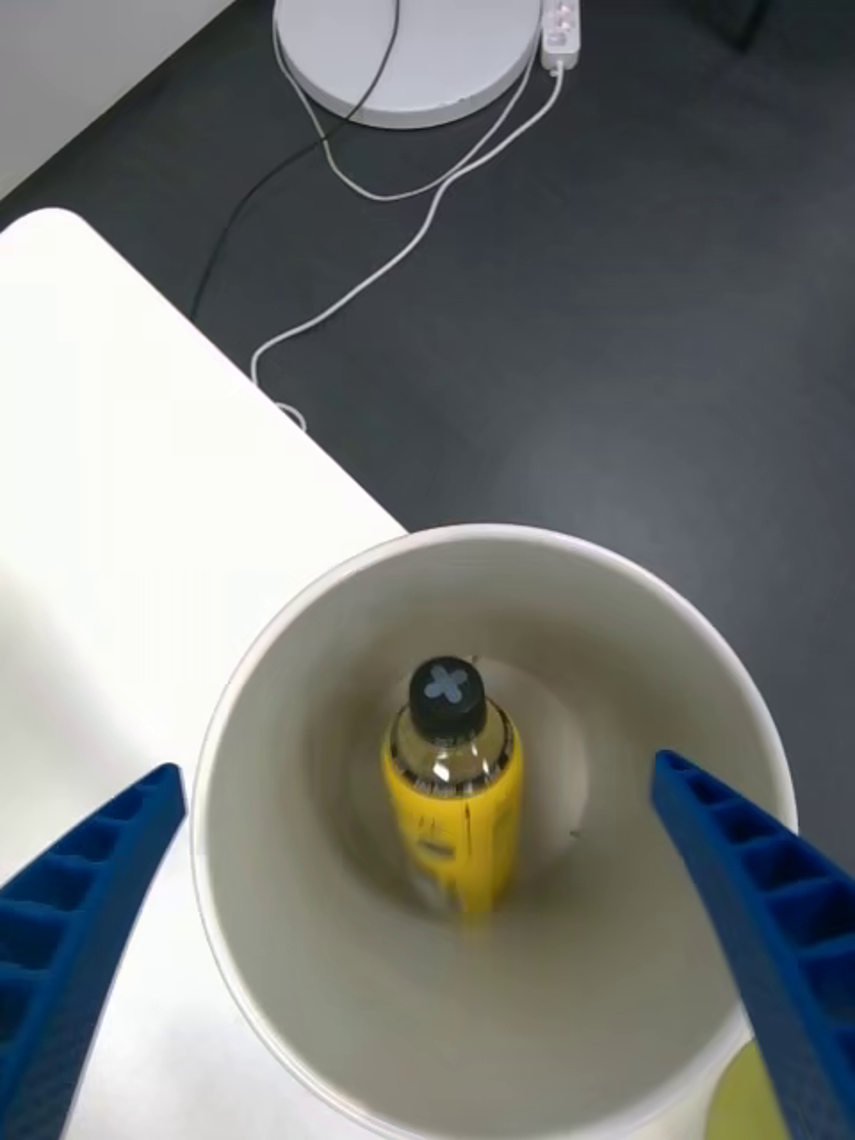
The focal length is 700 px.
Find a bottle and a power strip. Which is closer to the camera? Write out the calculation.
Bottle: pixel (453, 795), depth ≈ 30.2 cm
Power strip: pixel (563, 22), depth ≈ 143.4 cm
Compare the depths: 30.2 < 143.4
Answer: bottle
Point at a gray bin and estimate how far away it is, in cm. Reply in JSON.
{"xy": [321, 1000], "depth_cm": 26.2}
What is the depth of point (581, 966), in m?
0.311
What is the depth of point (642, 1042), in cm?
24.2
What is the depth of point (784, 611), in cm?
119.8
